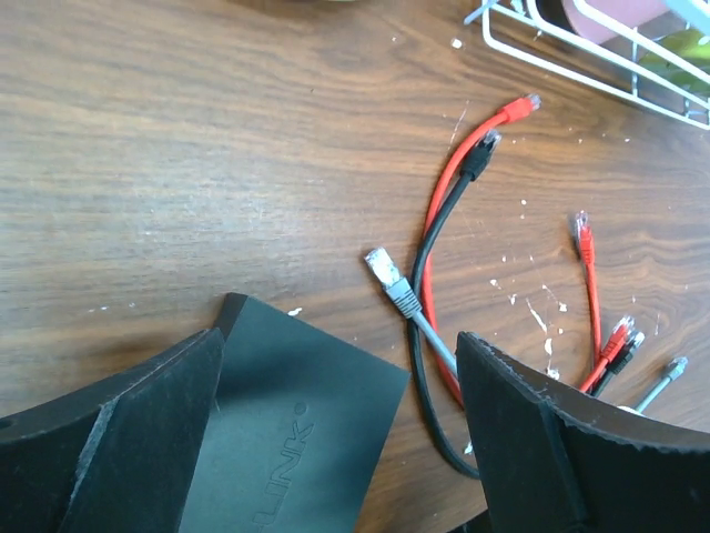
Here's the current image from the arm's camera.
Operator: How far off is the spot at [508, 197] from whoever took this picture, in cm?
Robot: I'd estimate 31.1 centimeters.
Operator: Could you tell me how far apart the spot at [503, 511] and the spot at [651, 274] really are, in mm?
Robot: The distance is about 433 millimeters.
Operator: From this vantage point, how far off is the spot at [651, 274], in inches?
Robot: About 17.4 inches from the camera.
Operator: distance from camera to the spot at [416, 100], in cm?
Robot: About 26.1 centimeters from the camera.
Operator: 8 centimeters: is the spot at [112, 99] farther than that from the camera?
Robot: yep
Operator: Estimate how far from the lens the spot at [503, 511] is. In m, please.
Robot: It's about 0.104 meters away.
